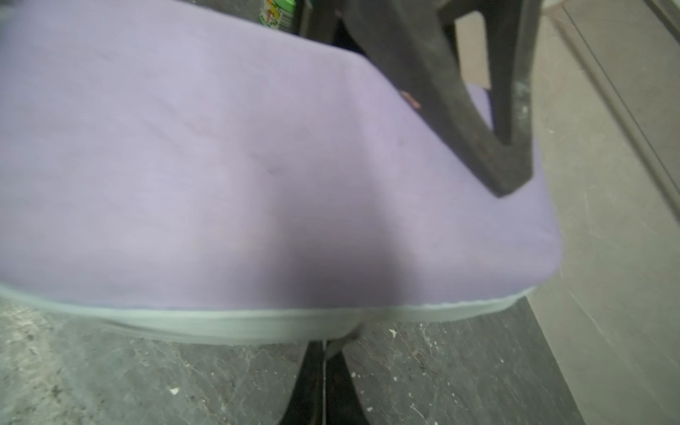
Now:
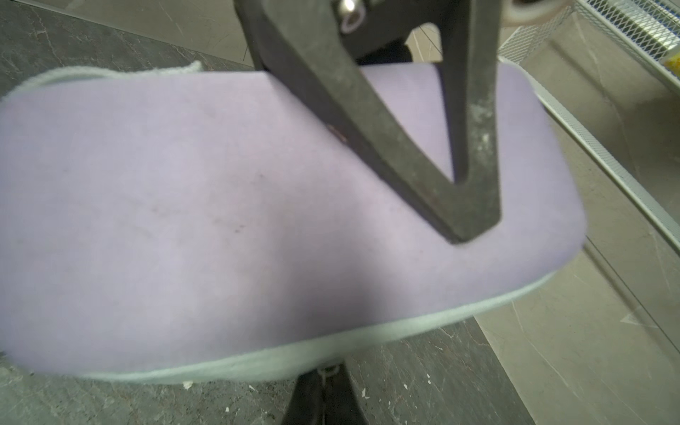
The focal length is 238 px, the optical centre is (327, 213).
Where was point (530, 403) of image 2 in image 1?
[554, 346]
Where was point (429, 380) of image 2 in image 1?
hidden
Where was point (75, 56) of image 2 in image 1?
out of view
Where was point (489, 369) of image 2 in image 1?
[519, 311]
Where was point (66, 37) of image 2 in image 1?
out of view
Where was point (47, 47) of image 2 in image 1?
out of view
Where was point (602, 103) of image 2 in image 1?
out of view
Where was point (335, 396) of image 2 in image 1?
on the gripper
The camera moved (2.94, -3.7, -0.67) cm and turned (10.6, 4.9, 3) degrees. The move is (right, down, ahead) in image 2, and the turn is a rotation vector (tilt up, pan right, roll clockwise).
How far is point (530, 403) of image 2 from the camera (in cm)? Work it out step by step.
Same point in image 1: (554, 346)
Lens distortion: small, but non-square pixels can throw off triangulation
Depth by eye ~ 45.4 cm
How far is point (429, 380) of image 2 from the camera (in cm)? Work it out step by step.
Same point in image 1: hidden, so can't triangulate
Depth by eye ~ 35.9 cm
